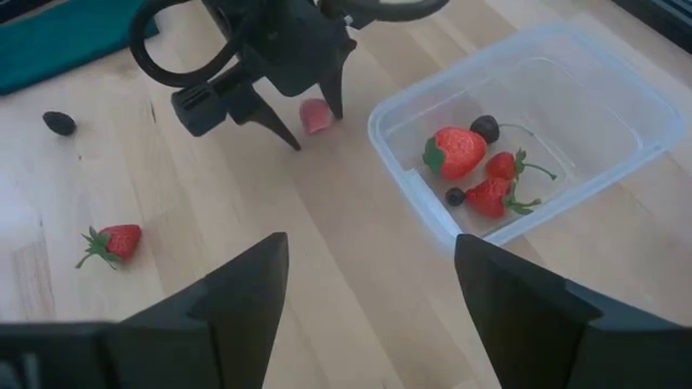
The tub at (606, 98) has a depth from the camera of 25.2 centimeters.
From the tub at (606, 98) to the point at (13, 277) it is 53.0 centimeters.
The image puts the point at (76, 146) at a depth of 38.4 centimeters.
